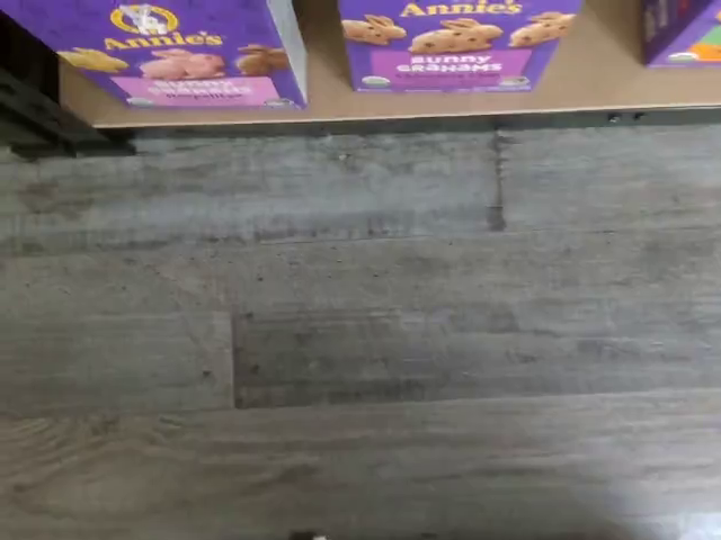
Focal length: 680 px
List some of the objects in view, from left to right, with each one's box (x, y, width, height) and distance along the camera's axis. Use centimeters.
purple cracker box: [0, 0, 306, 107], 40.7 cm
brown shelf: [61, 0, 660, 128], 52.8 cm
purple cracker box: [340, 0, 244, 92], 43.8 cm

